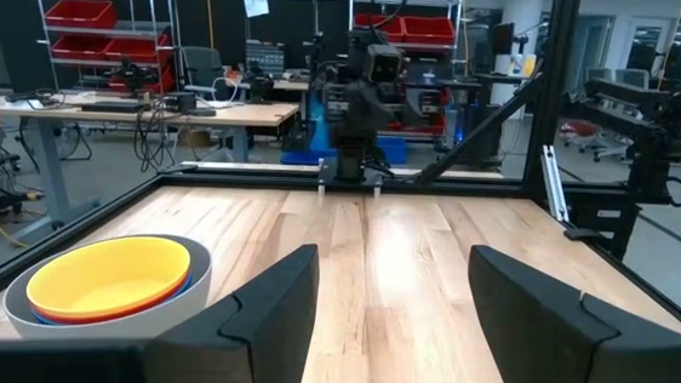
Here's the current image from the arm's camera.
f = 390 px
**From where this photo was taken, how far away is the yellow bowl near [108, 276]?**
14.9 inches

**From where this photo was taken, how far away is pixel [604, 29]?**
158.6 inches

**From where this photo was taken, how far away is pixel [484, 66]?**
146.6 inches

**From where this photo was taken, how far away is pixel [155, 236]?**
16.1 inches

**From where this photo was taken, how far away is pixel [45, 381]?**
1.4 inches

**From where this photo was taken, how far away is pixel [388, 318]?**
15.4 inches

